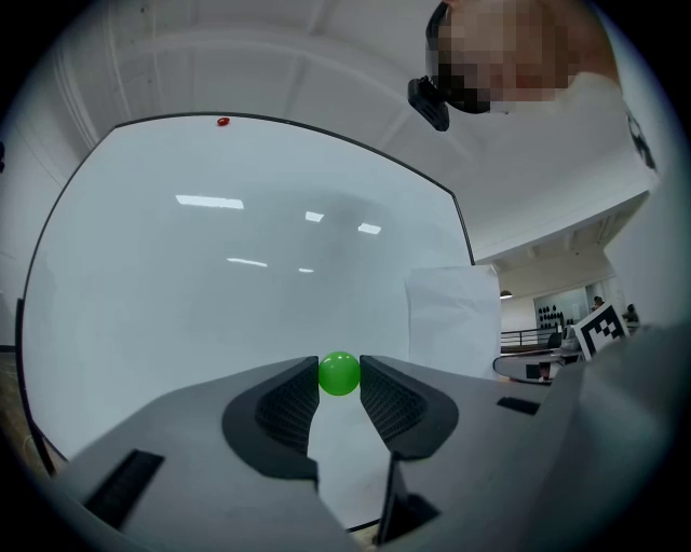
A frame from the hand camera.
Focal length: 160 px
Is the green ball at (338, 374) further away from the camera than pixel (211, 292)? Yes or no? no
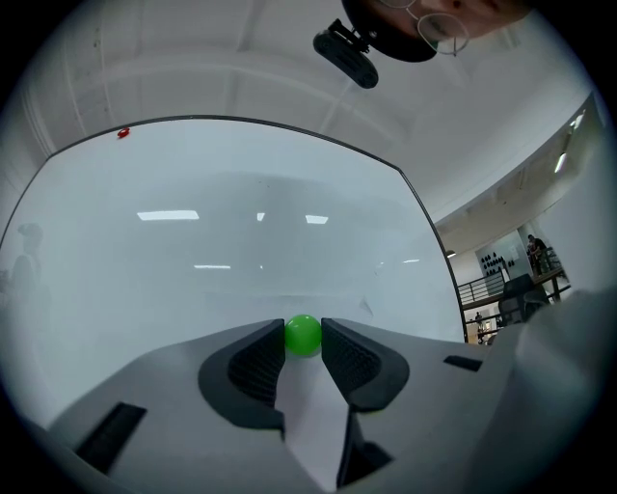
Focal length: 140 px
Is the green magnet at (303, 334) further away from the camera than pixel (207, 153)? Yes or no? no
